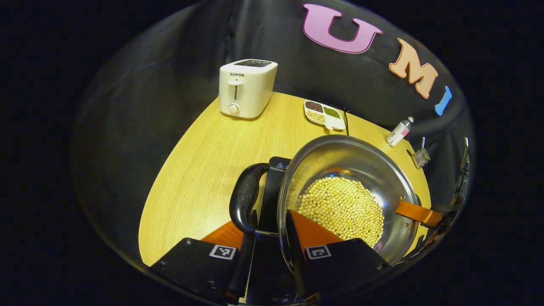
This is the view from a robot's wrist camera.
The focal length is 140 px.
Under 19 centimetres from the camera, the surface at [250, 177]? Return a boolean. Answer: true
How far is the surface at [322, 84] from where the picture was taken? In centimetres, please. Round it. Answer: about 51 centimetres
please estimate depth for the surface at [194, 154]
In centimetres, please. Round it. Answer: about 27 centimetres
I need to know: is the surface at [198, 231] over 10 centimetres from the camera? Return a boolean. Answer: true
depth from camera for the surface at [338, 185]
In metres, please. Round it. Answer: about 0.20 metres
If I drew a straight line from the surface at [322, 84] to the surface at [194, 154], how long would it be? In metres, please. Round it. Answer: about 0.59 metres
